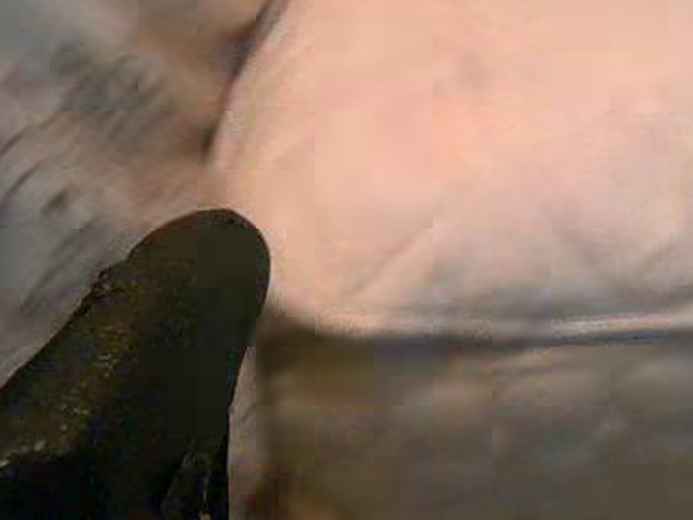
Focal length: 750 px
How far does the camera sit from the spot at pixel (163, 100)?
43.3 cm.

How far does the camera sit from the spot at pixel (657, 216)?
37.3 cm.

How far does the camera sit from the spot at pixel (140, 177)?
39.1 cm.

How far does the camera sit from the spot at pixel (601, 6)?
49.7 cm.

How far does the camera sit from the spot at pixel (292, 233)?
42.2 cm.

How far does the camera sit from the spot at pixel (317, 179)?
43.9 cm.

